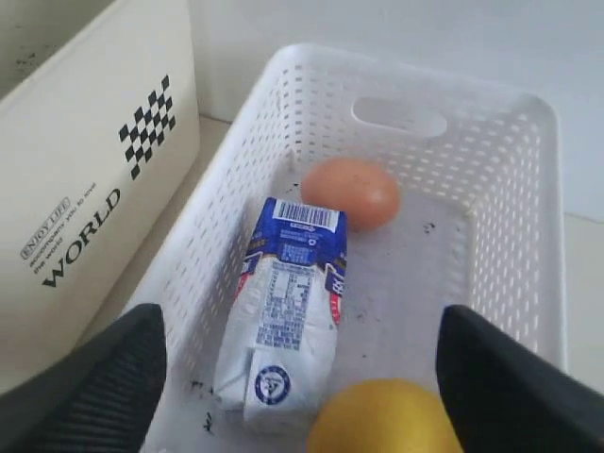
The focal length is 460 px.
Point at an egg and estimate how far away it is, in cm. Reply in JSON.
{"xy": [351, 192], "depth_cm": 26.8}
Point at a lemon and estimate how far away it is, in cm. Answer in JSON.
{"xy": [387, 420], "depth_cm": 17.5}
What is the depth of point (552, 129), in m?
0.222
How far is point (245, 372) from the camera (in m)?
0.186
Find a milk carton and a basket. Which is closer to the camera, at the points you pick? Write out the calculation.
Milk carton: pixel (288, 306), depth ≈ 20.2 cm
Basket: pixel (509, 170), depth ≈ 25.5 cm
Compare the depths: 20.2 < 25.5
Closer: milk carton
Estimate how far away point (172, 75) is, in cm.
23.7
